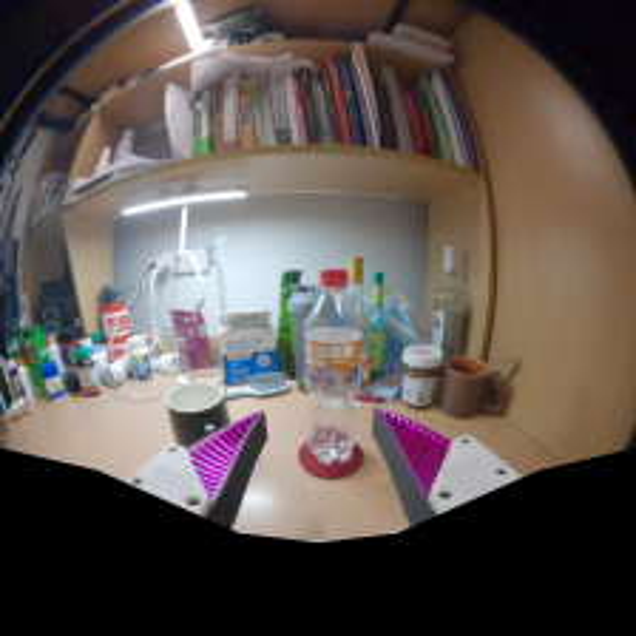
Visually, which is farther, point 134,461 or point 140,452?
point 140,452

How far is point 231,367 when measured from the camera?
0.530 metres

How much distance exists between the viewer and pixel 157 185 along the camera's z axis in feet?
1.281

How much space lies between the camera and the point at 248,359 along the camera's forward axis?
0.545 metres

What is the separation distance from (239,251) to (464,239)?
634mm

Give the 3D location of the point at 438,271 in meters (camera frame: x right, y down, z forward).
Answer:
(0.326, -0.124, 0.617)

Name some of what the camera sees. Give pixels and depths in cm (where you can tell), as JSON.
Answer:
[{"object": "black cup", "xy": [197, 413], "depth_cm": 26.8}, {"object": "water bottle", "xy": [333, 336]}, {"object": "glass", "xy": [333, 441]}, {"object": "red coaster", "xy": [333, 461]}]

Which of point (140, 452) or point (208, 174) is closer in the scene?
point (140, 452)

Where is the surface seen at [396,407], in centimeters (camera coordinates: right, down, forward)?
(15.2, 18.0, 45.4)

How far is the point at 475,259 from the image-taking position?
0.452m

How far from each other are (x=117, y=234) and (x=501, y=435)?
48.84 inches

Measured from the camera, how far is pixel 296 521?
0.205m

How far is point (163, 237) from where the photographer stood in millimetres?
683

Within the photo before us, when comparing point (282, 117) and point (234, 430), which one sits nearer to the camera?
point (234, 430)

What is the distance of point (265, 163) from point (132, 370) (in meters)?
0.573

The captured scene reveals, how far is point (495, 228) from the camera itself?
0.391m

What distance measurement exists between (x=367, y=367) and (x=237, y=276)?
0.489m

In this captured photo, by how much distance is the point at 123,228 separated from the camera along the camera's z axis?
648mm
